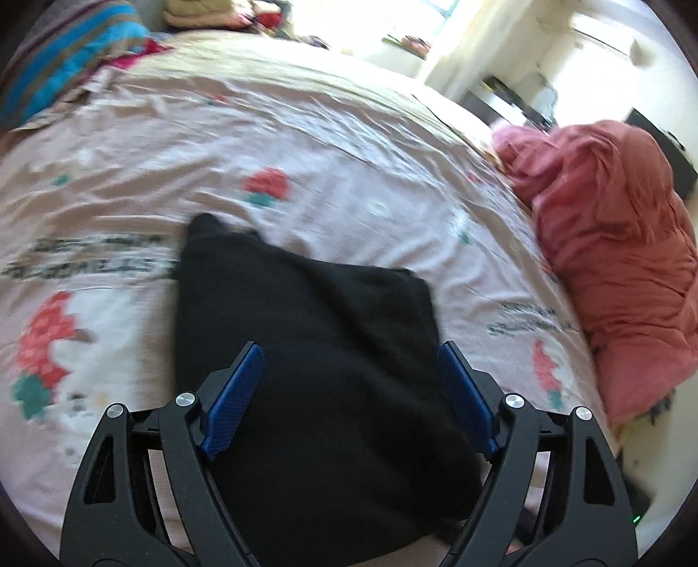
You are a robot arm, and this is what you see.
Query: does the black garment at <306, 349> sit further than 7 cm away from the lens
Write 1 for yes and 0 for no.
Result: 1
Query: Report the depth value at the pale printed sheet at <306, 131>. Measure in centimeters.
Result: 39.0
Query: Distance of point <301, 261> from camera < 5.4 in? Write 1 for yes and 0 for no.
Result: 0
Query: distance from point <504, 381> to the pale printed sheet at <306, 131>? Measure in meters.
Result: 0.456
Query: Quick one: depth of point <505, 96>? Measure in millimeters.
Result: 1984
